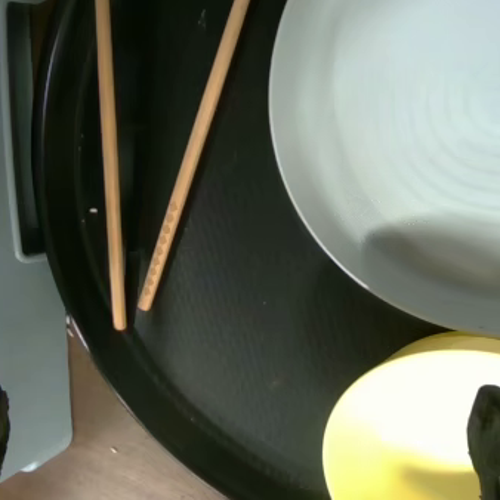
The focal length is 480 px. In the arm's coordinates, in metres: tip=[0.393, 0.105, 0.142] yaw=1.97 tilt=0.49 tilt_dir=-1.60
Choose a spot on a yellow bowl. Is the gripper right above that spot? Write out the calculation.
Yellow bowl: pixel (395, 456)
Going straight down, the gripper lands at: (373, 243)
Offset right in the picture ≈ 0.019 m
Offset up in the picture ≈ -0.104 m
Picture right, in the arm's axes = (cos(yaw), sin(yaw)) = (cos(1.97), sin(1.97)) = (-0.389, 0.921)
Picture up, in the arm's axes = (-sin(yaw), cos(yaw)) = (-0.921, -0.389)
Move = offset right * picture right + offset up * picture up = 0.019 * (-0.389, 0.921) + (-0.104) * (-0.921, -0.389) = (0.088, 0.058) m
New position = tip + move = (0.393, 0.105) + (0.088, 0.058) = (0.481, 0.163) m
Length of the move = sqrt(0.088^2 + 0.058^2) = 0.105 m
Lined up (within 0.02 m)? 0.105 >= 0.02, so no
